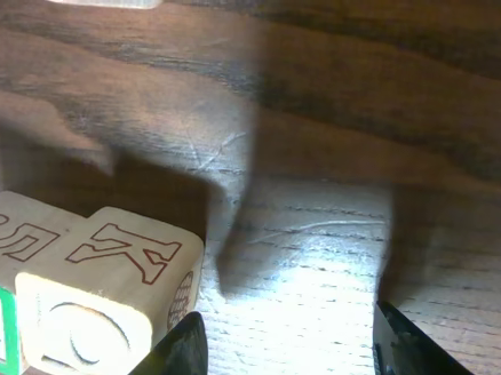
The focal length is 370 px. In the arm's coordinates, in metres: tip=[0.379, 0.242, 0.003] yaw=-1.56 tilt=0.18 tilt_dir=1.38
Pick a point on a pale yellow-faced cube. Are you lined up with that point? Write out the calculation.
Pale yellow-faced cube: at (88, 332)
Spot straight below the gripper: (285, 312)
Gap right in the picture: about -0.037 m
Gap up in the picture: about 0.014 m, after correcting for the viewing angle (in raw pixels, the point is below the landing spot)
Picture right, in the arm's axes = (cos(yaw), sin(yaw)) = (cos(-1.56), sin(-1.56)) = (0.011, -1.000)
Picture up, in the arm's axes = (-sin(yaw), cos(yaw)) = (1.000, 0.011)
Move = gap right * picture right + gap up * picture up = -0.037 * (0.011, -1.000) + 0.014 * (1.000, 0.011) = (0.014, 0.037) m
New position = tip + move = (0.379, 0.242) + (0.014, 0.037) = (0.393, 0.279) m
Length of the move = sqrt(0.014^2 + 0.037^2) = 0.040 m
Lined up (within 0.02 m)? 0.040 >= 0.02, so no
